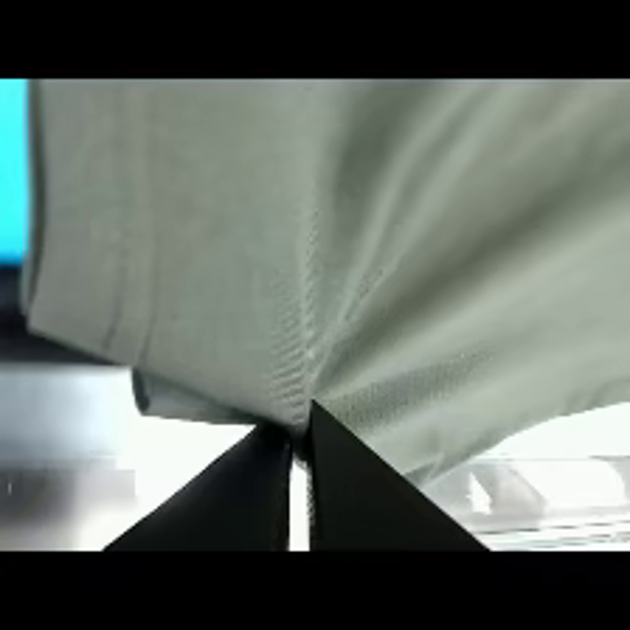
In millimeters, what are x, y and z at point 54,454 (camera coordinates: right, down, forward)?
(-80, 43, 226)

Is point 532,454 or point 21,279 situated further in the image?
point 532,454

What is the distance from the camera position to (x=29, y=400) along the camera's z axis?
0.695 feet

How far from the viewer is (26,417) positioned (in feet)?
0.703

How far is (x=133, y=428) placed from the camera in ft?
0.759

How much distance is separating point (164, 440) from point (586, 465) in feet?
0.740

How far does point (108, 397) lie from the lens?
222 millimetres

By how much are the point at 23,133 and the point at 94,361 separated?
7.3 centimetres

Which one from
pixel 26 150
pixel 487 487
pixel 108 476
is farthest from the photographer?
pixel 487 487

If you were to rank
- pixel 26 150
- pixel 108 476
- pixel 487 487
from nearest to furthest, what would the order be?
pixel 26 150
pixel 108 476
pixel 487 487

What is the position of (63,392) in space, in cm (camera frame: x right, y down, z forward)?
(-7.3, 2.1, 21.5)

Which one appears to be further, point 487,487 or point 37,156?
point 487,487

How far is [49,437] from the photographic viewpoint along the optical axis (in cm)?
22.1

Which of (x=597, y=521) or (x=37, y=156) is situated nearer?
(x=37, y=156)

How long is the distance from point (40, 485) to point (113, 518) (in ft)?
0.107

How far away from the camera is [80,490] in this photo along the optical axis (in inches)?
9.34

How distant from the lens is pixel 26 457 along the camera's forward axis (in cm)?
22.2

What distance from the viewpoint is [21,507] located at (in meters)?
0.233

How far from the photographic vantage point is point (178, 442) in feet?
0.787

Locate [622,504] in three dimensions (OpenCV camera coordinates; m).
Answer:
(0.186, 0.101, 0.381)

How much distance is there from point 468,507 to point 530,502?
0.039 metres

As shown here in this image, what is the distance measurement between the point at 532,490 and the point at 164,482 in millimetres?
195
